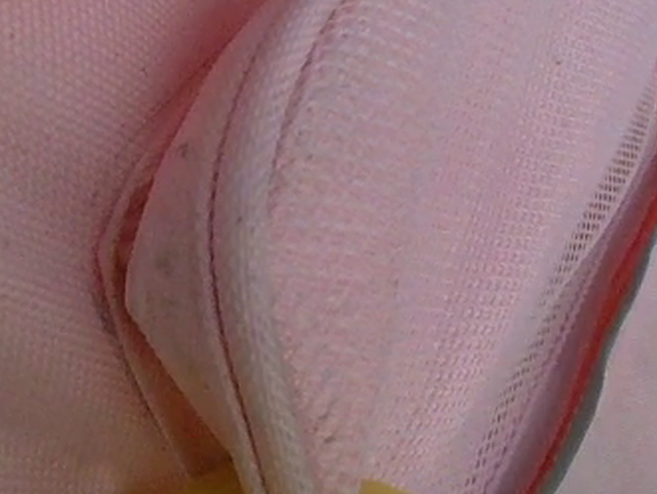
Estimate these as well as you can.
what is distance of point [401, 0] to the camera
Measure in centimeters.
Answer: around 8.5 centimeters
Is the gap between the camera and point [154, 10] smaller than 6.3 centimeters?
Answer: no
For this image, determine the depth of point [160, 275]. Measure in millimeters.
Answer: around 76 millimeters
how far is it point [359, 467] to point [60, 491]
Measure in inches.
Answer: around 1.3 inches
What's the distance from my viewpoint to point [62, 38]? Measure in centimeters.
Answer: around 7.8 centimeters
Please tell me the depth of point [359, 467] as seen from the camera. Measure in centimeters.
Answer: around 8.3 centimeters
